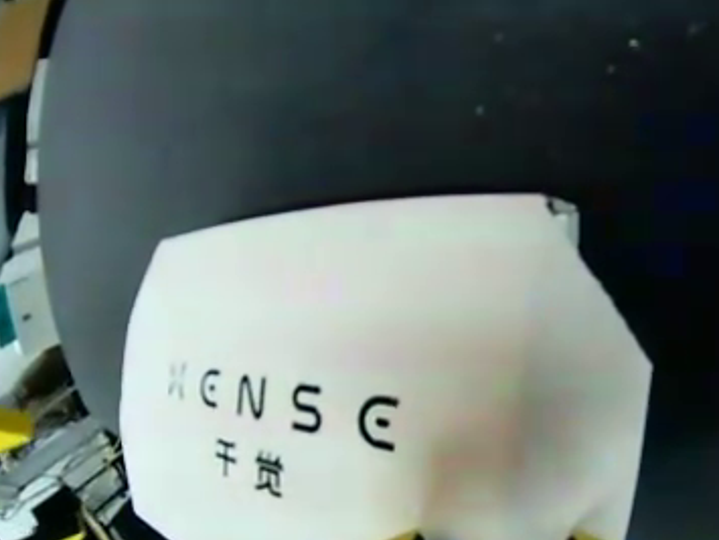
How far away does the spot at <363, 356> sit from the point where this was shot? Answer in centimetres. The depth is 12 centimetres.
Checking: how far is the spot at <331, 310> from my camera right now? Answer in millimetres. The camera is 131 millimetres from the spot at <331, 310>.
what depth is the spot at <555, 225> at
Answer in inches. Depth: 4 inches.
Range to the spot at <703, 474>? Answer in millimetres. Around 109 millimetres.
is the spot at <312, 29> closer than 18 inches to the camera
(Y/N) Y
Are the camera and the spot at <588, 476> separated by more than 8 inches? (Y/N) N
